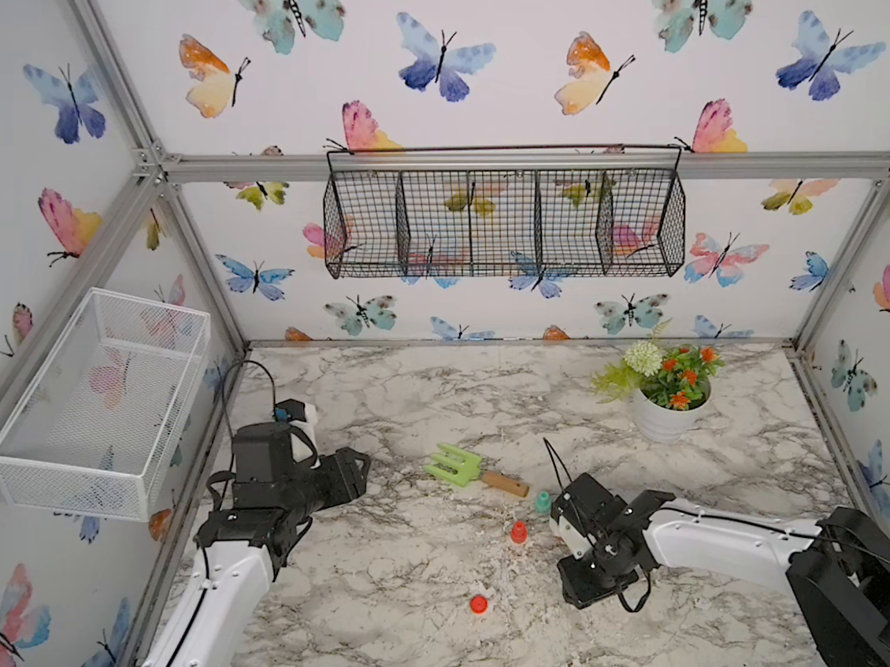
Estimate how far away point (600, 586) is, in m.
0.792
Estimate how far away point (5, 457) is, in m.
0.587
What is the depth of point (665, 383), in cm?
99.3
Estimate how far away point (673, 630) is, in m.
0.867
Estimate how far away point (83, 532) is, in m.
0.826
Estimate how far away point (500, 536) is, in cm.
95.8
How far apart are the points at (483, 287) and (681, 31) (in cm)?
53.8
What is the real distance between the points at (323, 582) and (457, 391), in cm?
43.2
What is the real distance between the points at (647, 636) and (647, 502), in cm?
29.5
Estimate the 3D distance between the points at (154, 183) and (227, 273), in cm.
22.3
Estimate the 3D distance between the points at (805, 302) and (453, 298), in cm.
70.7
